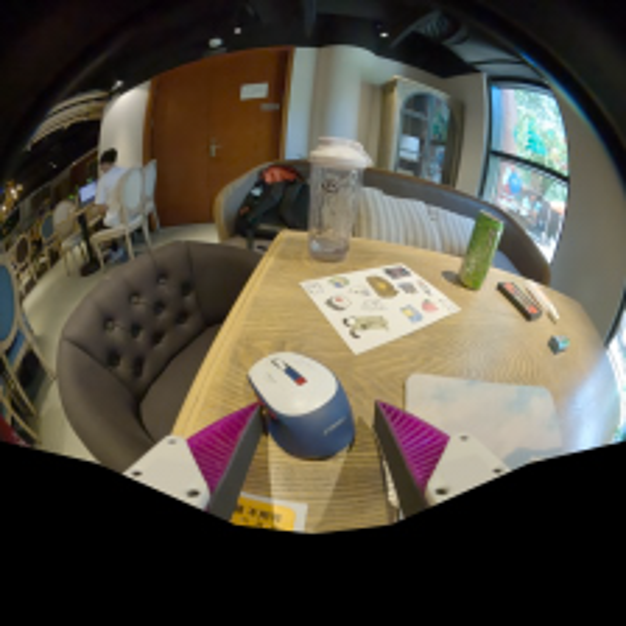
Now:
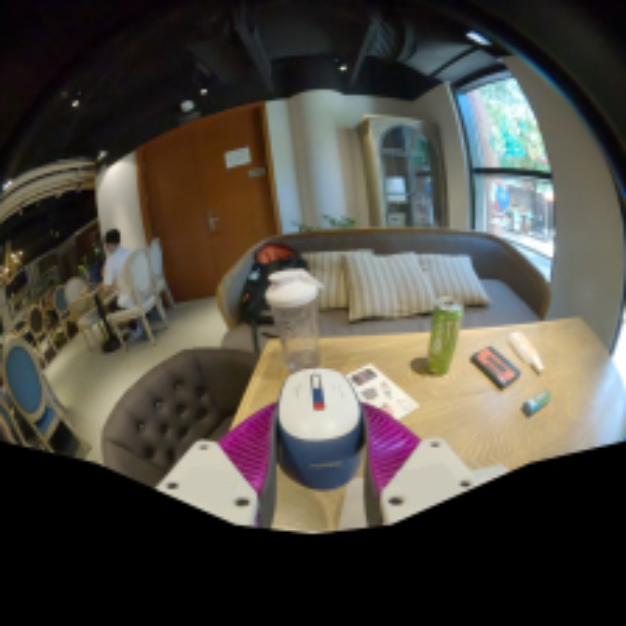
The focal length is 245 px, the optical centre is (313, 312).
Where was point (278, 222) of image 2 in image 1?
[282, 155]
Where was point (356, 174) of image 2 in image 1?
[371, 126]
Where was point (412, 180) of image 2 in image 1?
[426, 144]
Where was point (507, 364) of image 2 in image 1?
[530, 302]
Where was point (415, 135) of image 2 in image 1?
[439, 106]
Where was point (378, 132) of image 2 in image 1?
[404, 93]
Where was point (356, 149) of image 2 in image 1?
[376, 104]
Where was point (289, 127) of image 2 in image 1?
[313, 71]
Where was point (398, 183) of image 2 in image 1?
[413, 142]
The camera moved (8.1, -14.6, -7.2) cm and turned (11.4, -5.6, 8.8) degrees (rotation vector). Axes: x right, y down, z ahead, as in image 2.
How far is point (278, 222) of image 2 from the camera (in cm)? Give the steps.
In image 1: (282, 155)
Lens distortion: too large to triangulate
Estimated depth: about 281.3 cm
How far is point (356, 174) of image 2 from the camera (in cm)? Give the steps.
In image 1: (371, 126)
Lens distortion: too large to triangulate
Estimated depth: about 249.8 cm
